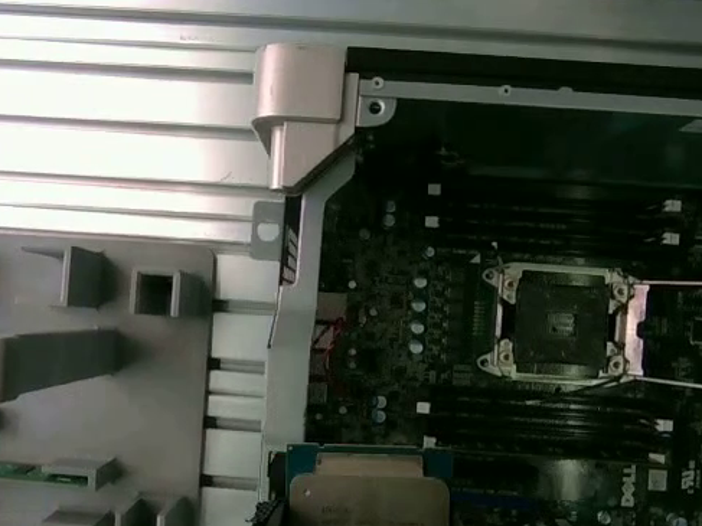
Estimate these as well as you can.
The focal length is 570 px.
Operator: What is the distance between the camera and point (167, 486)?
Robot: 14.6 inches
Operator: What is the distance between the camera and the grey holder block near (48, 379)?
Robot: 11.4 inches
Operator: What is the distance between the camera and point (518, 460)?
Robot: 14.1 inches
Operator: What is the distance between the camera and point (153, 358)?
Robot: 14.9 inches
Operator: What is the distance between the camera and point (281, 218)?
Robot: 9.3 inches
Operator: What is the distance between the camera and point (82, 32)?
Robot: 16.0 inches
